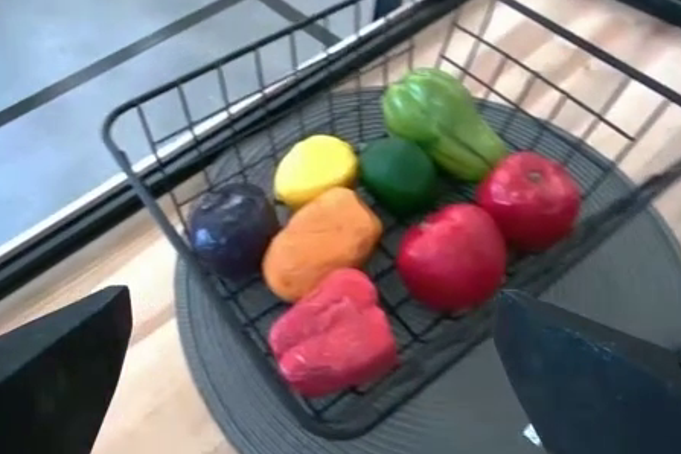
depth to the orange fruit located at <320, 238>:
12.4 inches
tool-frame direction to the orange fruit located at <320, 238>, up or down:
down
